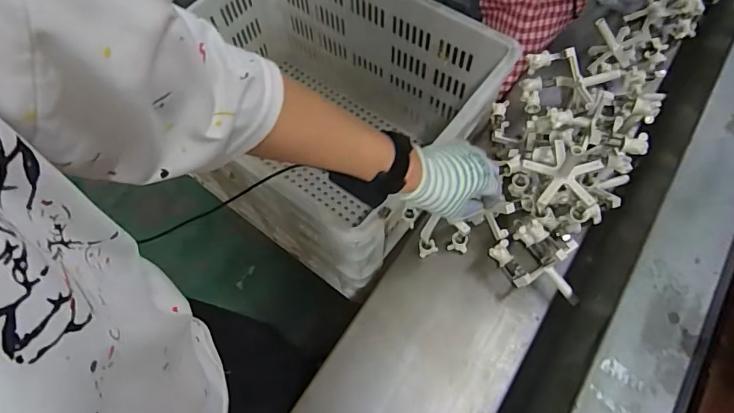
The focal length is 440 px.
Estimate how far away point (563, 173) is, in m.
0.627
